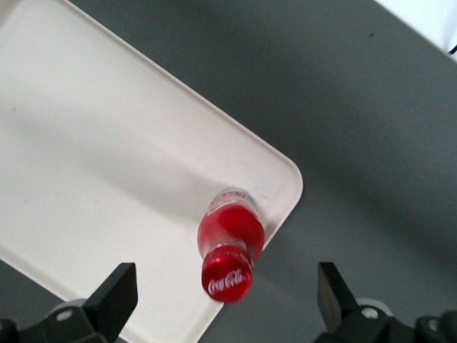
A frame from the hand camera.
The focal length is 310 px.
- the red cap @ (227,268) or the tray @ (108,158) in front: The red cap.
